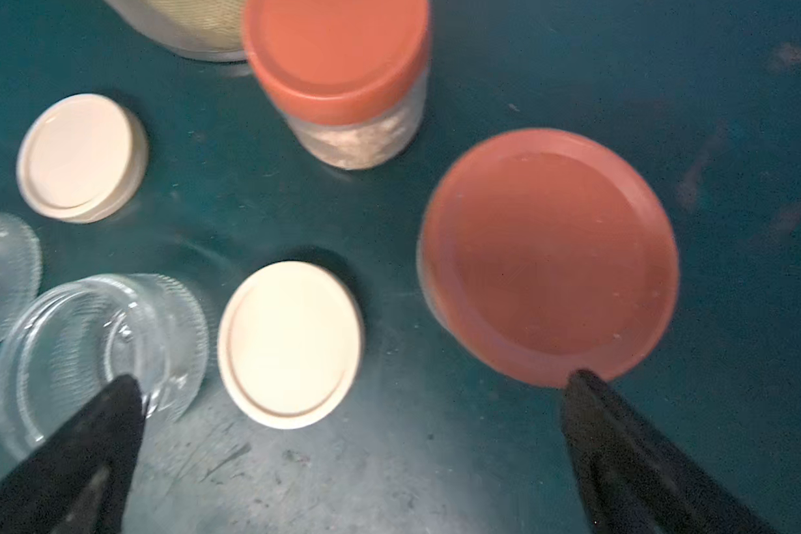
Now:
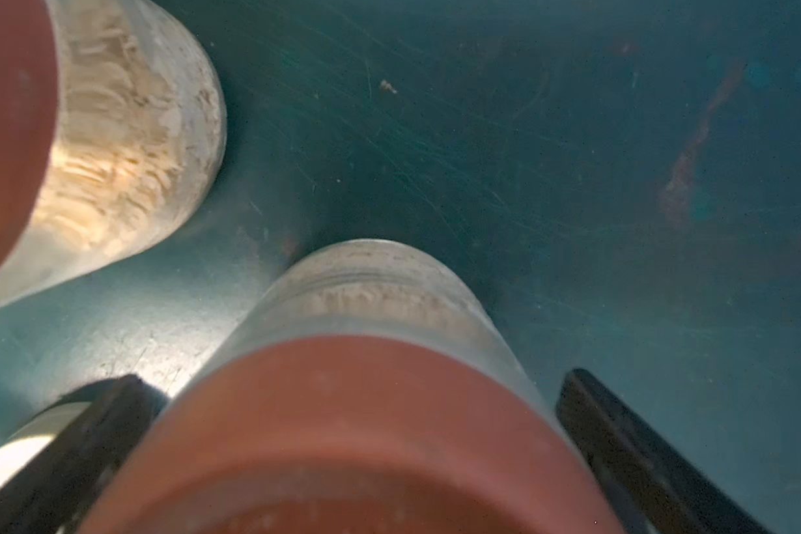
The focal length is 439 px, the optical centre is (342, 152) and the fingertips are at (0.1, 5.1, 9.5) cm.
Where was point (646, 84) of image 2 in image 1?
[668, 127]
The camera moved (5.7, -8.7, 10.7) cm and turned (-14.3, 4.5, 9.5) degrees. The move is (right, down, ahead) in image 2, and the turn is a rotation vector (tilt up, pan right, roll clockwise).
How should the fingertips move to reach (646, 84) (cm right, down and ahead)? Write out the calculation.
In image 1: (668, 127)
Lens distortion: small
Corrected for the turn = (668, 127) rotated by (14.3, -4.5, -9.5) degrees = (617, -34)
Disparity in y = -34 - 84 = -118 px
Pixels from centre = -34 - 152 = -186 px
Depth = (focal length * move down - pixels from centre * move ahead) / disparity = (439 * (-8.7) - (-186) * 10.7) / (-118) = (-3819.3 - (-1990.2)) / (-118) = -1829.1 / (-118) = 15.5 cm
Right of the camera: about 10.8 cm
Down from the camera: about -2.2 cm
From the fingertips = (right, down, depth) - fingertips = (10.8, -2.2, 15.5) - (0.1, 5.1, 9.5) = (10.7, -7.3, 6.0) cm
Between the fingers? no
